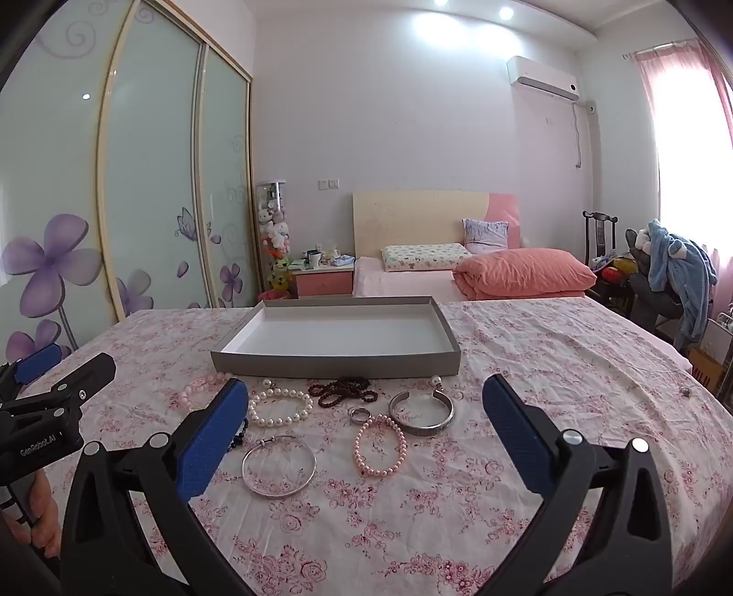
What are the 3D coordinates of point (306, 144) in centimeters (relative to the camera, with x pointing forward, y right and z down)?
(215.6, -51.3, -132.2)

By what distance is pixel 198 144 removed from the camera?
132.0 cm

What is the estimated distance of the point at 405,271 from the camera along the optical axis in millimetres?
1958

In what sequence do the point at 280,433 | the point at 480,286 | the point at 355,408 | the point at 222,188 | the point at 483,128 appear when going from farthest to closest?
1. the point at 483,128
2. the point at 222,188
3. the point at 480,286
4. the point at 355,408
5. the point at 280,433

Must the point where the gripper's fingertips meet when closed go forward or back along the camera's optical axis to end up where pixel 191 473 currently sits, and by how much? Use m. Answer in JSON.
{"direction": "back", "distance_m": 0.073}

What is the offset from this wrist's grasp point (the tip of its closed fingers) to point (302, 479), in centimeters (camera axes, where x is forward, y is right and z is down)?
(6.9, -5.5, 11.7)

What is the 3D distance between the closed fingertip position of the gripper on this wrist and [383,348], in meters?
0.28

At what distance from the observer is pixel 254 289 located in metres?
2.34

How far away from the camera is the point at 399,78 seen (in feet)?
6.42

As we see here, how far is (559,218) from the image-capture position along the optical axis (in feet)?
7.68

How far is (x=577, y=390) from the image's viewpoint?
10.36 inches

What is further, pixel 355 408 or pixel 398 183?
pixel 398 183

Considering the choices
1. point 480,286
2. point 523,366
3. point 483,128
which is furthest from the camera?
point 483,128

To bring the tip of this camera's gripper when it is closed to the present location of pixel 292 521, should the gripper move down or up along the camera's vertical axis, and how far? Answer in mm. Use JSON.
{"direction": "down", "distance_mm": 131}

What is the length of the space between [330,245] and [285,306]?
6.396 feet

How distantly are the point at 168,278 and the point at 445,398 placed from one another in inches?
57.95

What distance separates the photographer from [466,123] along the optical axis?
6.843ft

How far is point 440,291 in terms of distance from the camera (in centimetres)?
156.8

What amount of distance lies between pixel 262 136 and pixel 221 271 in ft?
4.28

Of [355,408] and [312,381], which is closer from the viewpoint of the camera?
[355,408]

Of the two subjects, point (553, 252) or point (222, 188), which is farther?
point (222, 188)

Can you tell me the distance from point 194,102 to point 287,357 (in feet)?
6.06

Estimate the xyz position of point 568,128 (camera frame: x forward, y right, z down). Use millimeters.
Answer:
(2019, 2153, -1800)

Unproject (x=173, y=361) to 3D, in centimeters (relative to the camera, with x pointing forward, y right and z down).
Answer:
(37.5, -31.4, 10.3)

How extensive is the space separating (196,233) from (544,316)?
69.27 inches

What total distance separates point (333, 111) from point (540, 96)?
6.998 feet

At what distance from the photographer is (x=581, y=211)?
7.566 ft
